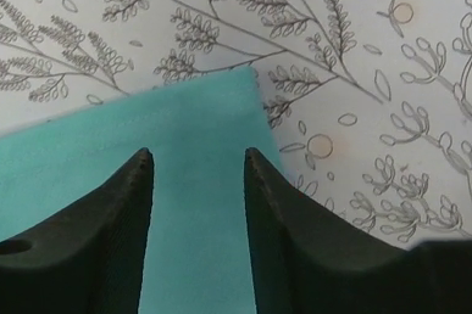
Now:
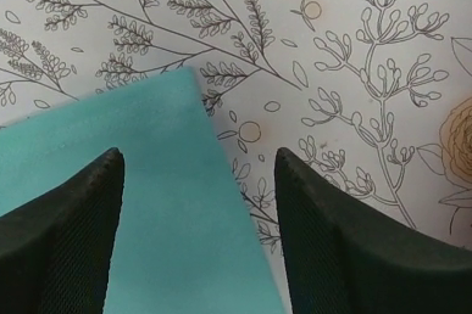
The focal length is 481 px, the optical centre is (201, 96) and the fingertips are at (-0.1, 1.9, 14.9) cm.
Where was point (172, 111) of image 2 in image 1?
[228, 115]
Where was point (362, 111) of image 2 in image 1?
[453, 132]
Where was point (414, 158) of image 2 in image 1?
out of view
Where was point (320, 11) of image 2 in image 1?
[411, 15]
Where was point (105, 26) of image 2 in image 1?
[167, 19]
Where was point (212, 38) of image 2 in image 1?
[285, 39]
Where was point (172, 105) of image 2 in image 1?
[228, 108]
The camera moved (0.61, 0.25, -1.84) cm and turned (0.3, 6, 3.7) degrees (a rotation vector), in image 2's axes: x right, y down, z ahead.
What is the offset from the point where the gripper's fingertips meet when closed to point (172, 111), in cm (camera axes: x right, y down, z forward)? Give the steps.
Same point in image 1: (228, 115)
Lens distortion: small
Corrected for the turn = (228, 115) rotated by (-0.3, -6, -3.7) degrees = (179, 117)
Shift in x = 179 - 172 = 7 px, too small to triangulate
Estimated depth ~ 19.5 cm
Right of the camera = (x - centre x) * depth / focal length = (172 - 201) * 19.5 / 481 = -1.2 cm
Down from the camera = (y - centre y) * depth / focal length = (111 - 96) * 19.5 / 481 = 0.6 cm
Offset = (right, down, depth) - fingertips = (-1.2, 0.6, 19.5) - (-0.1, 1.9, 14.9) = (-1.1, -1.3, 4.6) cm
Would the fingertips close on that exact spot? no
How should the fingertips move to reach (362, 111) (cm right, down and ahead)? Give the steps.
Same point in image 1: (453, 132)
Lens distortion: small
Corrected for the turn = (453, 132) rotated by (-0.3, -6, -3.7) degrees = (394, 119)
Shift in x = 394 - 362 = 32 px
Pixels from centre = 394 - 201 = 193 px
Depth = (focal length * move right - pixels from centre * move ahead) / shift = (481 * 0.61 - 193 * (-1.84)) / 32 = (293.41 - (-355.12)) / 32 = 648.53 / 32 = 20.3 cm
Right of the camera = (x - centre x) * depth / focal length = (362 - 201) * 20.3 / 481 = 6.8 cm
Down from the camera = (y - centre y) * depth / focal length = (111 - 96) * 20.3 / 481 = 0.6 cm
Offset = (right, down, depth) - fingertips = (6.8, 0.6, 20.3) - (-0.1, 1.9, 14.9) = (6.9, -1.3, 5.4) cm
Would the fingertips close on that exact spot? no
